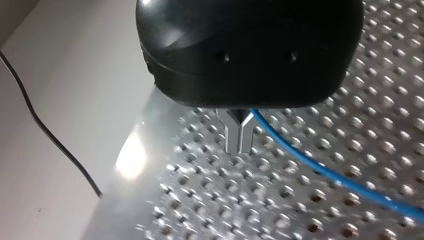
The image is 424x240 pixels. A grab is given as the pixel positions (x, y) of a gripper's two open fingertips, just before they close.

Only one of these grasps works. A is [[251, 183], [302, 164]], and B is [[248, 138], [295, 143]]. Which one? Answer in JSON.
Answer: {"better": "B", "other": "misses"}

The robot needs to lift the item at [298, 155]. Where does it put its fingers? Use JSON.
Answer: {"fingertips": [[250, 151], [299, 135]]}

